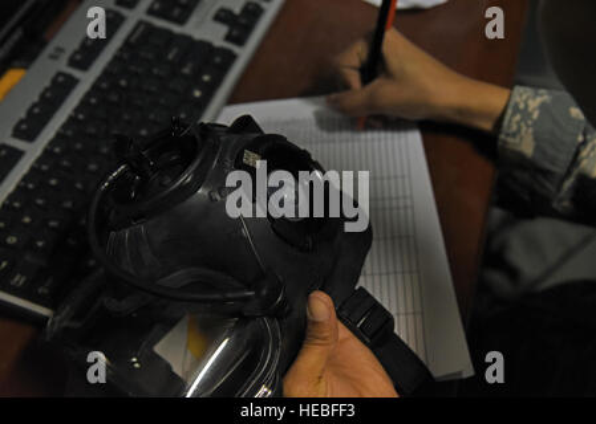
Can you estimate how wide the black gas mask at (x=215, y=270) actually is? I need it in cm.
19.0 cm
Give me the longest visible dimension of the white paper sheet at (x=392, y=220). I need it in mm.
251 mm
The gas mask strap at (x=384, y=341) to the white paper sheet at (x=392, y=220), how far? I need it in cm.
10.6 cm
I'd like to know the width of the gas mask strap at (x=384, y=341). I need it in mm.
21 mm
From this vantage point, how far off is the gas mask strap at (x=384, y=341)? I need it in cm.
64.3 cm
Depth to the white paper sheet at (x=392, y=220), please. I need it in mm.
701 mm
